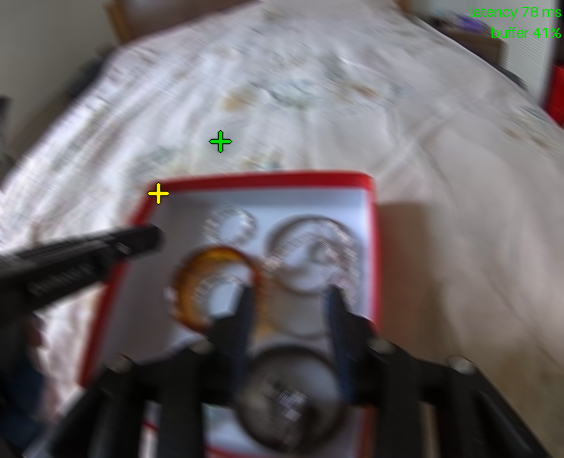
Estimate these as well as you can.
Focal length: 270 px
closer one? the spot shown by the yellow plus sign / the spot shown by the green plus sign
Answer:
the spot shown by the yellow plus sign
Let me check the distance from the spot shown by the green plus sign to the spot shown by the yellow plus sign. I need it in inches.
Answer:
That's roughly 4.9in.
